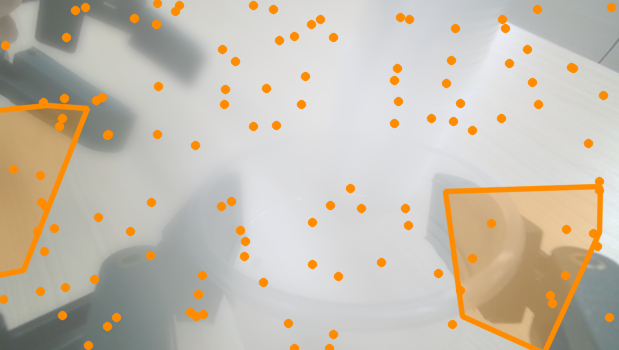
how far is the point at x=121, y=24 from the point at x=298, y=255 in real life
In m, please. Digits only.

0.161

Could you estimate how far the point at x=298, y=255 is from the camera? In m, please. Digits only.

0.191

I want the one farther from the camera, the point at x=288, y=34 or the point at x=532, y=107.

point at x=288, y=34

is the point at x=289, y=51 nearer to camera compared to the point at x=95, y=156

no

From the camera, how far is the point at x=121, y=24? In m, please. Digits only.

0.167

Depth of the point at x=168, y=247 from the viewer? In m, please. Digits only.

0.077

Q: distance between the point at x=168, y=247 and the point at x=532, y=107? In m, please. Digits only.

0.347

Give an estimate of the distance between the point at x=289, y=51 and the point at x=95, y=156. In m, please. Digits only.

0.204

